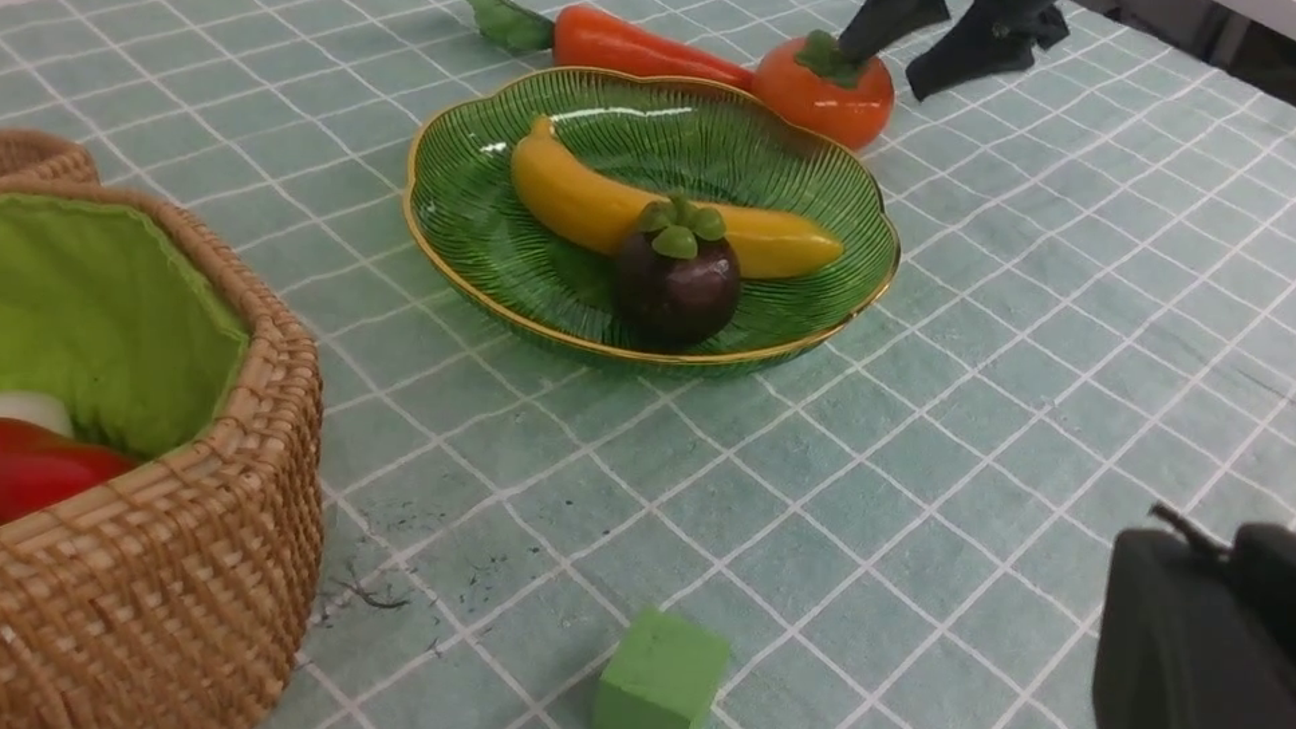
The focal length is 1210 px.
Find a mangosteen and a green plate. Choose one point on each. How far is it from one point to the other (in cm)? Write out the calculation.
Mangosteen: at (678, 270), depth ≈ 53.5 cm
Green plate: at (678, 136), depth ≈ 69.1 cm
Offset across the image ≈ 8.2 cm
Depth offset = 69.1 - 53.5 = 15.6 cm
Straight-line distance = sqrt(offset across the image^2 + depth offset^2) = sqrt(8.2^2 + 15.6^2) = 17.6 cm
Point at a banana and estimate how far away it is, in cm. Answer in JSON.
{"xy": [583, 203], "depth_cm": 58.9}
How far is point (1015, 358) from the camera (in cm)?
63.9
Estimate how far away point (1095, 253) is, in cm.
73.2
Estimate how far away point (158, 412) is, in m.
0.427
